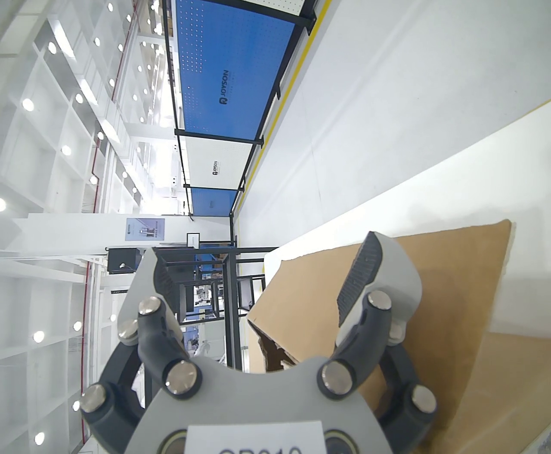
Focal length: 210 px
Prompt: What depth would a depth sensor at the camera report for pixel (392, 53)?
Response: 0.952 metres

Prompt: Pixel (382, 66) — depth?
Response: 1.017 metres

Prompt: what is distance between pixel (326, 162) and pixel (165, 350)
Response: 1.628 metres

Prompt: Pixel (314, 76) vs pixel (399, 289): how much deeper into the scene is the first?
Response: 1.597 metres

